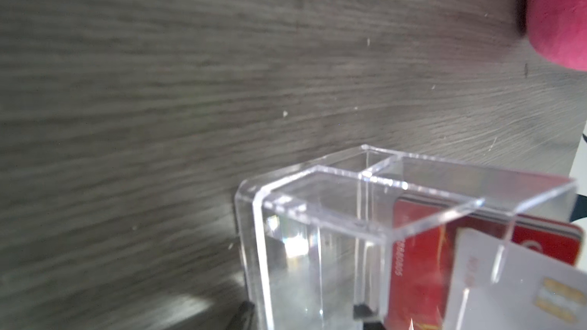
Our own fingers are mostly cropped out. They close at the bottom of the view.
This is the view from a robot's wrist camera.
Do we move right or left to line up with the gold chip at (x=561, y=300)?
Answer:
Right.
